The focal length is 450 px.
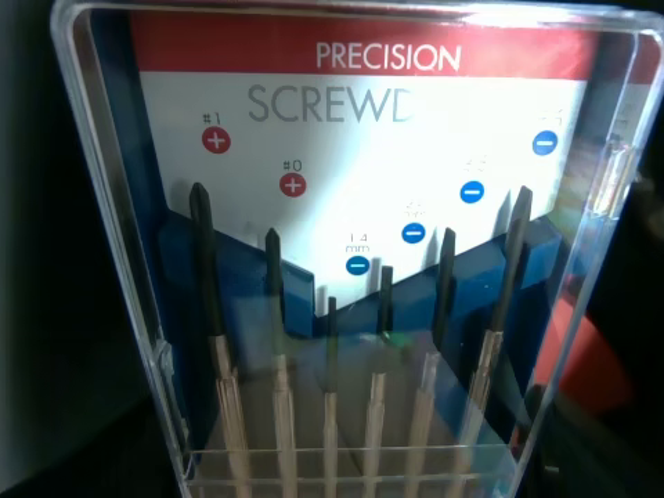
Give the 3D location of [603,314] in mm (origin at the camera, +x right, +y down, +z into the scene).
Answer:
(93, 23, 147)

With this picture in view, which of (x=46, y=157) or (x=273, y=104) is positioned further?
(x=46, y=157)

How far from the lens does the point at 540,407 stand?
0.079 metres

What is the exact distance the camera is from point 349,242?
0.248 ft

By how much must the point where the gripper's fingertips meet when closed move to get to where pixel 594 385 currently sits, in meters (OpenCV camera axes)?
(0.088, 0.015, 0.058)

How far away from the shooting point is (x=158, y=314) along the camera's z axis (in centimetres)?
7.8

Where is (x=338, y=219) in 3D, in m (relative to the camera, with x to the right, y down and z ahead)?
(0.001, -0.005, 0.074)

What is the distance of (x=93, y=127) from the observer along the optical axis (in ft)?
0.210

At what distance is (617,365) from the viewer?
0.488ft

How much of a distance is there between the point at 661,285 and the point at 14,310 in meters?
0.194

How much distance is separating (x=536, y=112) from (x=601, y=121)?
0.035 ft

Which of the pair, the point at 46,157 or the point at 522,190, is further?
the point at 46,157

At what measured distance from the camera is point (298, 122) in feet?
0.221

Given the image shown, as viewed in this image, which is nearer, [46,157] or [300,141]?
[300,141]

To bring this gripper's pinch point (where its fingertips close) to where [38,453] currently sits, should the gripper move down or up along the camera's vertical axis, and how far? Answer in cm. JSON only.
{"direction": "down", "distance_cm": 2.7}

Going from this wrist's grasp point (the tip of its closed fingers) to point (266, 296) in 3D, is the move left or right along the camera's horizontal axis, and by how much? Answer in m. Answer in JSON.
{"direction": "left", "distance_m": 0.017}

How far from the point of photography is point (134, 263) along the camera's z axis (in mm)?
73

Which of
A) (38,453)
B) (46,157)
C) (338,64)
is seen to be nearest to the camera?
(338,64)

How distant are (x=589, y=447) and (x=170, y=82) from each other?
8.1 centimetres

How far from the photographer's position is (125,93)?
0.065 m

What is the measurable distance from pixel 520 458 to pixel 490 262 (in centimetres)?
4.2

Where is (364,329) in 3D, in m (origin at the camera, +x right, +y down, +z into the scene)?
(0.006, 0.015, 0.081)

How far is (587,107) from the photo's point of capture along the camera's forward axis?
6.7 cm

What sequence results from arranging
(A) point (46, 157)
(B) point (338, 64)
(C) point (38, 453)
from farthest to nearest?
(C) point (38, 453) → (A) point (46, 157) → (B) point (338, 64)

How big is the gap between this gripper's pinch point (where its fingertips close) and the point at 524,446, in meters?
0.034

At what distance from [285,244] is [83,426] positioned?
11.6 cm
